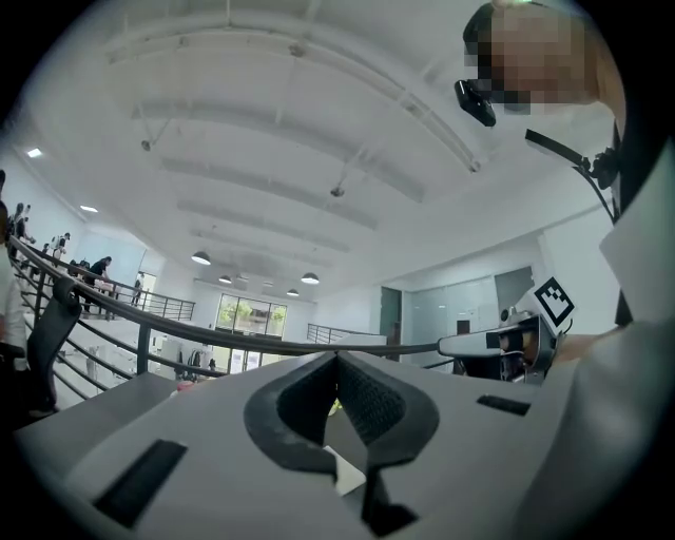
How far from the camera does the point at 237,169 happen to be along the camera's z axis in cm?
275.1

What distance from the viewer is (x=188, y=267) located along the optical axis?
210.06 inches

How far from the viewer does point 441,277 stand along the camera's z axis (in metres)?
3.93

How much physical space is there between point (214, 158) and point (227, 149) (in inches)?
17.97

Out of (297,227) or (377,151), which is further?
(297,227)

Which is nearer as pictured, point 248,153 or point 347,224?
point 248,153

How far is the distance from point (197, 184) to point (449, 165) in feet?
17.96

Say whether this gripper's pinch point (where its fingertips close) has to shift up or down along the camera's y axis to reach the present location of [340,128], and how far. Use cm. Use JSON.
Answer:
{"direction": "up", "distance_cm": 221.4}

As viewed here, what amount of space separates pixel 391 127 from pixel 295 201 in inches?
103.19

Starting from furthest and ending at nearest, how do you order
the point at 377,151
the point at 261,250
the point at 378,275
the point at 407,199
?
the point at 261,250 > the point at 378,275 > the point at 407,199 > the point at 377,151

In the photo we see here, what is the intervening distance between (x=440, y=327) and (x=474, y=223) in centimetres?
310.7

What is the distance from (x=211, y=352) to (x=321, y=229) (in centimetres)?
793.1

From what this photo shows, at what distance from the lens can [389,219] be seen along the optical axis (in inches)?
155.31

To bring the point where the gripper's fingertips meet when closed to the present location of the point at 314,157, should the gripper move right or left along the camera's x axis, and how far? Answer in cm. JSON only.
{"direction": "left", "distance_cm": 40.3}

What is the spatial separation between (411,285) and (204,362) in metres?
9.83

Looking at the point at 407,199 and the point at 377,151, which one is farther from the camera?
the point at 407,199

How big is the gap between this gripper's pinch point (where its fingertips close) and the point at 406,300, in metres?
5.43

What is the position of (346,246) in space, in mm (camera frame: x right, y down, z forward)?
(339, -889, 5539)

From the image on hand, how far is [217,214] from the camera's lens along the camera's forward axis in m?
3.92

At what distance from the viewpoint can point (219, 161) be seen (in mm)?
2502

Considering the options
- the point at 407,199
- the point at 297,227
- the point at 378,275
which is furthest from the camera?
the point at 297,227

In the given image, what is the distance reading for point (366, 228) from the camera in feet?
14.42

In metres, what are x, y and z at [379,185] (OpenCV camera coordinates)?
(0.828, -1.694, 2.842)

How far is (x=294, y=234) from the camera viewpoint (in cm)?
487.3

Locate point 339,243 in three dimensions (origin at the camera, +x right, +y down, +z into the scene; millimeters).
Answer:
(78, -979, 5419)

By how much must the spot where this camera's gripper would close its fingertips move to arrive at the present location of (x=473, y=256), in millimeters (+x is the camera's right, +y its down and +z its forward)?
(2071, -279, 1888)

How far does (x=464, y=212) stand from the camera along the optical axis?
2084 millimetres
